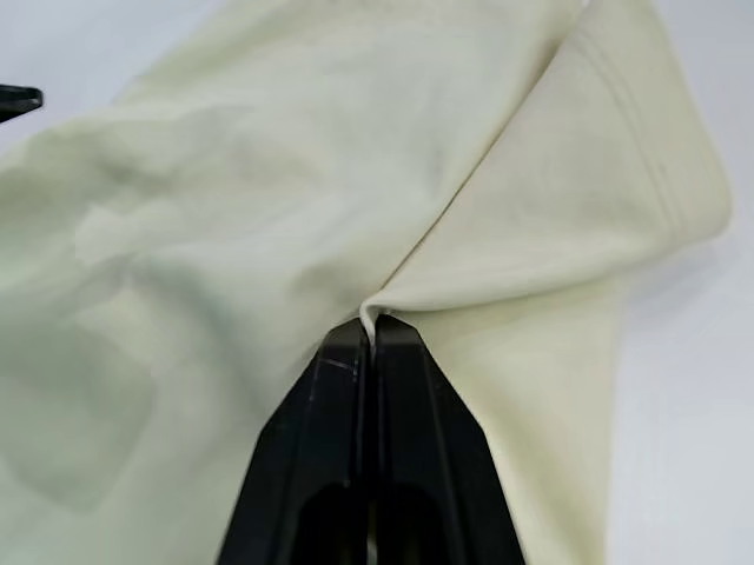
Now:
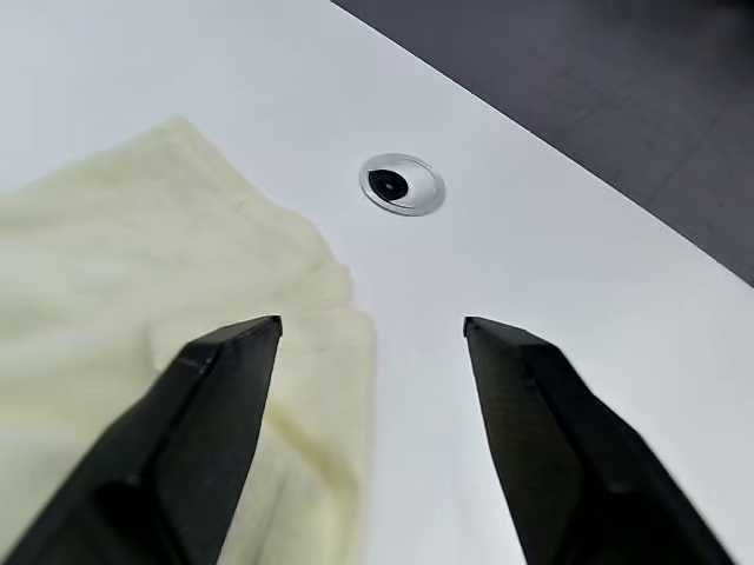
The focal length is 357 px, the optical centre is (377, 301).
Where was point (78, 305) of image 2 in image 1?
[296, 173]
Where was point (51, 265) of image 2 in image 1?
[255, 136]
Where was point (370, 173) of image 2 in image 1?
out of view
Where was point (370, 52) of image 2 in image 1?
out of view
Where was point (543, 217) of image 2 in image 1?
out of view
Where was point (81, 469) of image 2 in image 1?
on the gripper
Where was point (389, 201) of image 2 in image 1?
out of view
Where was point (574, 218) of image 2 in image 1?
out of view
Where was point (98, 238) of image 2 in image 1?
[293, 100]
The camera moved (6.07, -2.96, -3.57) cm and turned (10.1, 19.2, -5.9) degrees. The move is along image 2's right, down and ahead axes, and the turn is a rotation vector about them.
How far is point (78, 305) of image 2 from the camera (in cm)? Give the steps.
Match in image 1: (296, 173)
Lens distortion: small
Corrected for the turn = (296, 173) rotated by (-10.1, -19.2, 5.9) degrees = (175, 214)
Shift in x = 175 − 78 = 97 px
Pixels from centre = 175 − 377 = -202 px
Depth = (focal length × move right − pixels from centre × move ahead) ÷ shift = (357 × 6.07 − (-202) × (-3.57)) ÷ 97 = (2166.99 − 721.14) ÷ 97 = 1445.85 ÷ 97 = 14.9 cm
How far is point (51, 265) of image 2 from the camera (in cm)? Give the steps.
Match in image 1: (255, 136)
Lens distortion: small
Corrected for the turn = (255, 136) rotated by (-10.1, -19.2, 5.9) degrees = (132, 166)
Shift in y = 166 − 265 = -99 px
Pixels from centre = 166 − 301 = -135 px
Depth = (focal length × move down − pixels from centre × move ahead) ÷ shift = (357 × (-2.96) − (-135) × (-3.57)) ÷ (-99) = (-1056.72 − 481.95) ÷ (-99) = -1538.67 ÷ (-99) = 15.5 cm
